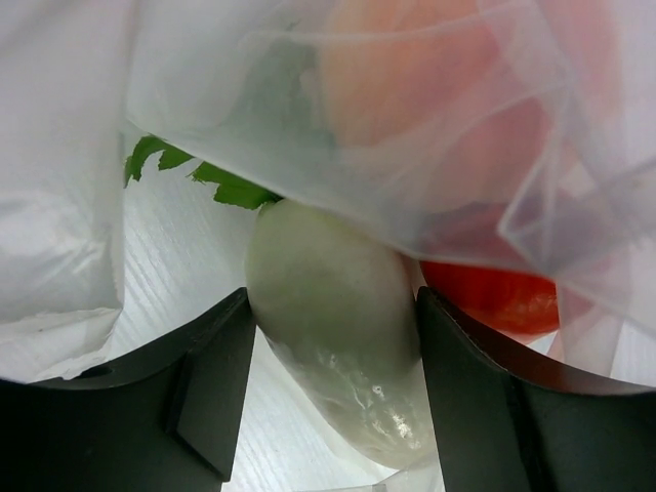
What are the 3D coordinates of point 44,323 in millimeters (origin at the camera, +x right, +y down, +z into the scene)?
(-119, 32, 163)

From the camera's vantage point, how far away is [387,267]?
120 mm

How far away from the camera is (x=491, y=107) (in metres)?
0.15

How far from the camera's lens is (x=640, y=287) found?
0.616ft

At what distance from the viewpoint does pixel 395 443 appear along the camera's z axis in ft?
0.45

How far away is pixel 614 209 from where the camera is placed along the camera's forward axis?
16.8 centimetres

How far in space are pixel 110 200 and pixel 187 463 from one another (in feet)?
0.34

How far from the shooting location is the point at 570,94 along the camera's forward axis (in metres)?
0.15

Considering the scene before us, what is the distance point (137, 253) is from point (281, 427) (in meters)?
0.11

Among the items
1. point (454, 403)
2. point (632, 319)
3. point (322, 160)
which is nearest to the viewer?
point (454, 403)

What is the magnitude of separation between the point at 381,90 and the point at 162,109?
7.6cm

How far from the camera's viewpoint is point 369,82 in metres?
0.14

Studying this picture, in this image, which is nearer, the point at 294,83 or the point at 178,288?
the point at 294,83

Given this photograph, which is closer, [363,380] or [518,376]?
[518,376]

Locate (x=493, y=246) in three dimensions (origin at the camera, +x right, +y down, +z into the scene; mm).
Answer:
(64, 0, 160)

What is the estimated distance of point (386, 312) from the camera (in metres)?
0.12

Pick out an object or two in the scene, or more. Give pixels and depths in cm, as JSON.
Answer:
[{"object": "white vegetable", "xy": [328, 272], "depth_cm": 11.4}]

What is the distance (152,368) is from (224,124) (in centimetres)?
9.2
